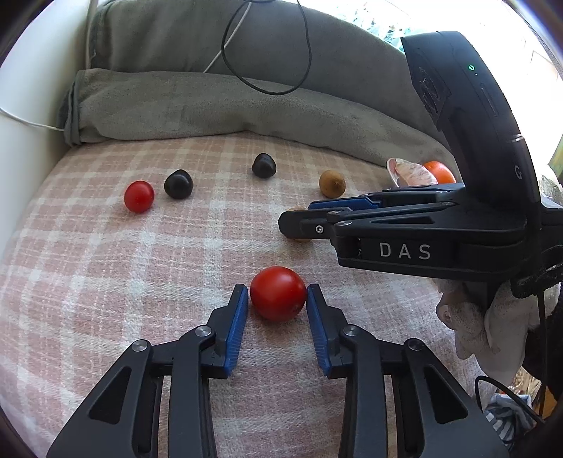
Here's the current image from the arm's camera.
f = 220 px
How far does pixel (x=138, y=337) sit from pixel (x=269, y=189) (meters)? -> 0.161 m or so.
What's the camera depth reading for pixel (x=138, y=337) (meters)? -> Around 0.091 m.
Tell me how far into the scene pixel (x=265, y=367) sits, measured from the camera. I need it in meters. -> It's 0.101 m away.
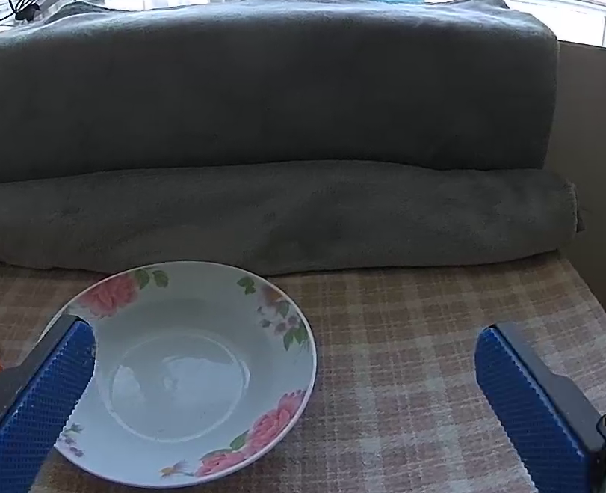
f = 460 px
How far does pixel (x=305, y=486) sit from pixel (x=556, y=268) (meters)? -> 0.287 m or so.
What's the camera depth reading for pixel (x=305, y=486) (meters)? -> Around 0.233 m.
Tell me how far into the scene pixel (x=527, y=238) sits, measured from the camera. I need it in meters. -> It's 0.367 m away.
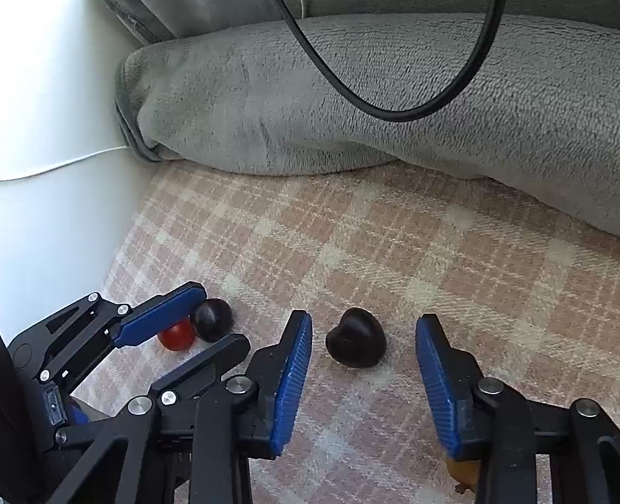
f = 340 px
How far does pixel (x=268, y=435) sit from pixel (x=164, y=139) (meters)? -> 0.241 m or so.
What's the camera depth reading for pixel (x=353, y=236) (meters)? -> Around 0.161 m.
Tell me how far into the scene pixel (x=466, y=495) sits, measured from the camera. I need it in meters. -> It's 0.094 m away.
